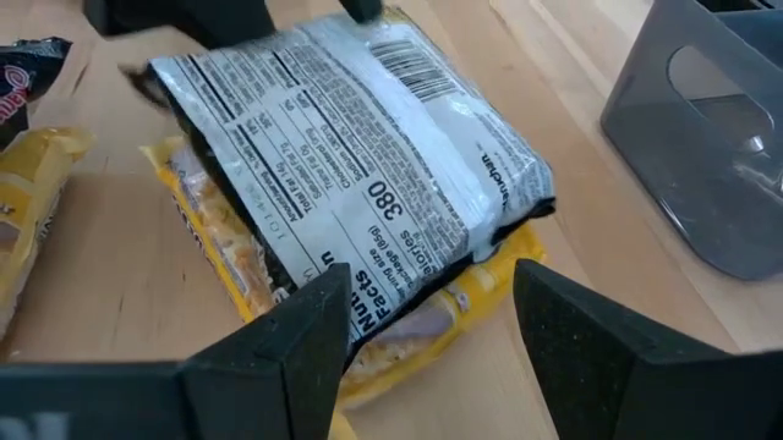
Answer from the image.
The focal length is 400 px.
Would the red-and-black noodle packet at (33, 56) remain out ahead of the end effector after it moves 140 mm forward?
Nope
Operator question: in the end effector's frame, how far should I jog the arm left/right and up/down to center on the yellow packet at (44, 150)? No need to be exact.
To line the gripper up with the yellow packet at (44, 150) in its own frame, it should move 155 mm to the left and 25 mm up.
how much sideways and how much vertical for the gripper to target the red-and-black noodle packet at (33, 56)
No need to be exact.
Shift 149 mm to the left and 61 mm up.
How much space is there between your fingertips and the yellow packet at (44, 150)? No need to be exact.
approx 171 mm
